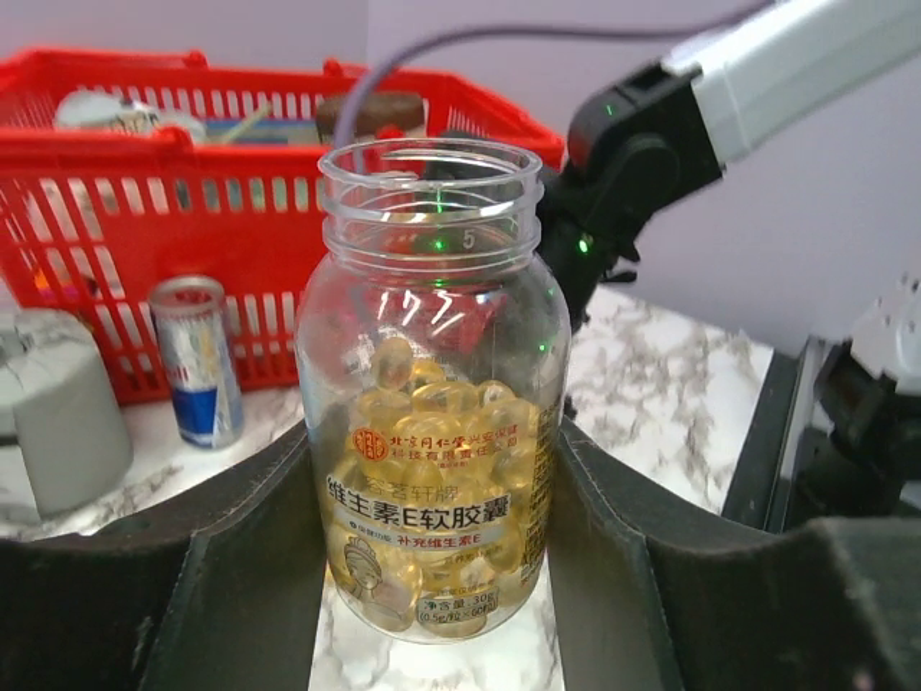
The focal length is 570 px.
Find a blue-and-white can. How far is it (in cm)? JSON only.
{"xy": [187, 303], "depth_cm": 40.3}
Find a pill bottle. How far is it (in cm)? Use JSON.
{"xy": [433, 346], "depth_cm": 8.9}
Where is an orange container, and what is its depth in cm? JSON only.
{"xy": [107, 215], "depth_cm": 38.3}
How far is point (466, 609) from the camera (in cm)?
10.7
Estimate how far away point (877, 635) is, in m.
0.032
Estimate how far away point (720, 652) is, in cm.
5.1
